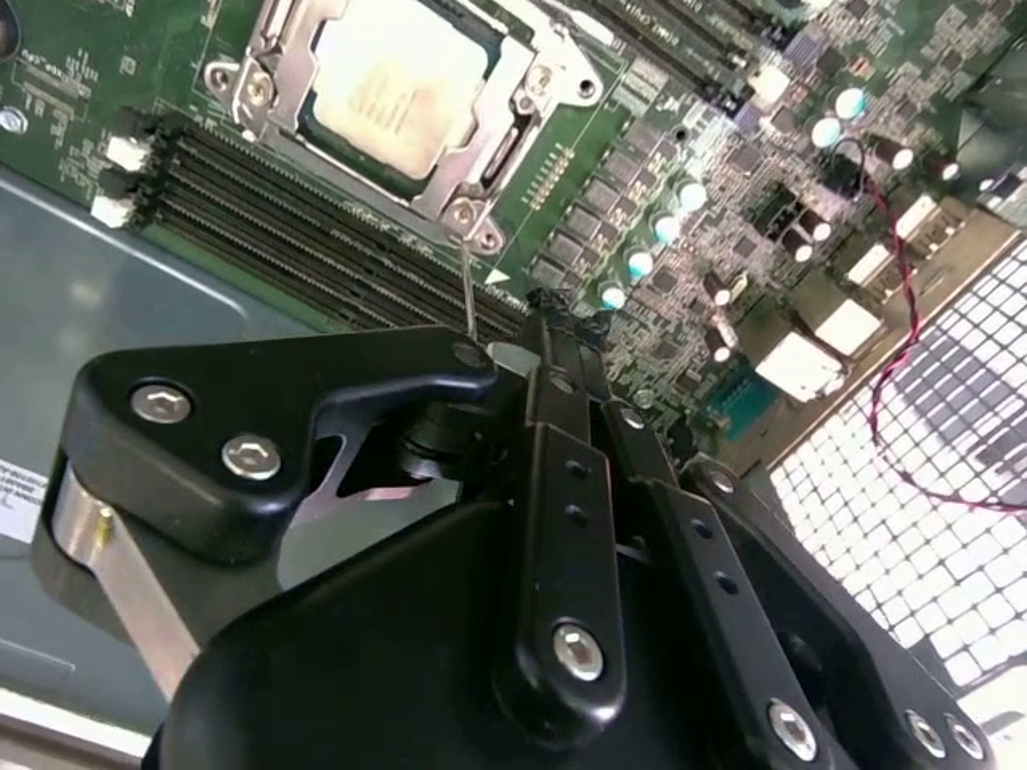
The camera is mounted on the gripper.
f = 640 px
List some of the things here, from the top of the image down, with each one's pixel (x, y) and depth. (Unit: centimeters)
- cylindrical capacitor: [896, 154]; 18.4 cm
- cylindrical capacitor: [942, 167]; 18.5 cm
- green motherboard: [674, 170]; 19.9 cm
- black memory slot: [238, 188]; 20.4 cm
- black memory slot: [300, 198]; 20.5 cm
- cylindrical capacitor: [690, 198]; 19.5 cm
- cylindrical capacitor: [666, 226]; 20.0 cm
- cylindrical capacitor: [819, 230]; 19.5 cm
- cylindrical capacitor: [793, 241]; 20.0 cm
- cylindrical capacitor: [639, 262]; 20.6 cm
- black memory slot: [347, 265]; 21.7 cm
- cylindrical capacitor: [719, 294]; 20.8 cm
- cylindrical capacitor: [612, 295]; 21.2 cm
- black memory slot: [352, 299]; 22.4 cm
- cylindrical capacitor: [718, 347]; 21.9 cm

